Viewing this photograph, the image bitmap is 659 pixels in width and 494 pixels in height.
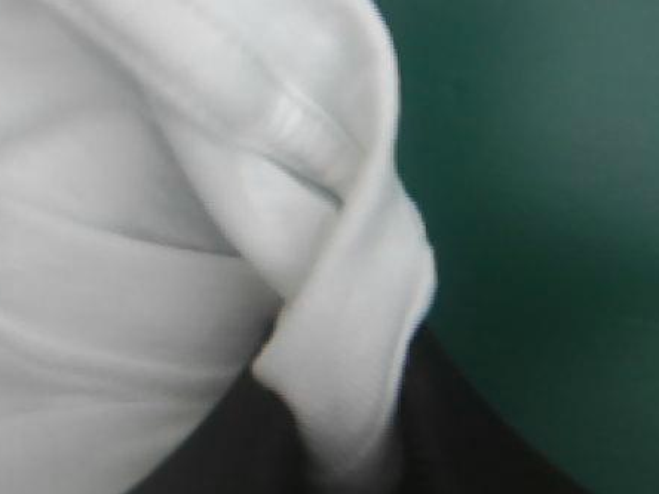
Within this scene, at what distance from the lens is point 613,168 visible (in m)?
0.10

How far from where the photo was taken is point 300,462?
3.90 inches

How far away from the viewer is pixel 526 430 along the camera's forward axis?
4.71 inches

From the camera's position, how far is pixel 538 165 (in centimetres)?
10.4

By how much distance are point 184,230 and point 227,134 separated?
2.1cm

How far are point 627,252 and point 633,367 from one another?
0.02 m

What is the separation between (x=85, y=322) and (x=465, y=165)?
6.7 cm

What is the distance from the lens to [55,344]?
126 millimetres

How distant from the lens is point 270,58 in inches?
4.04

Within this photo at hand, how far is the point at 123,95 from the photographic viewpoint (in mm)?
111

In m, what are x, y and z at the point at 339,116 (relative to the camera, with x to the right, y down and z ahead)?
(0.001, -0.019, 0.104)

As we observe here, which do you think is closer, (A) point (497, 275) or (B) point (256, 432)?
(B) point (256, 432)

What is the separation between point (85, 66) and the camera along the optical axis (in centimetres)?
11.1

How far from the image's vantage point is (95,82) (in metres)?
0.11

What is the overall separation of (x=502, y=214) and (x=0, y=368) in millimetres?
87

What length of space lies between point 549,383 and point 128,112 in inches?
3.06

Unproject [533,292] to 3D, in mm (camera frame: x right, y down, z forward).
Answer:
(31, 7, 111)

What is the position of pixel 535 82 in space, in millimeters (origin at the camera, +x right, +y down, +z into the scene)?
(28, -23, 100)

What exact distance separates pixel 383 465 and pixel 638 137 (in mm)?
57

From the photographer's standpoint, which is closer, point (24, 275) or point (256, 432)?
point (256, 432)

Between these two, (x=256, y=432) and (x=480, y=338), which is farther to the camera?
(x=480, y=338)
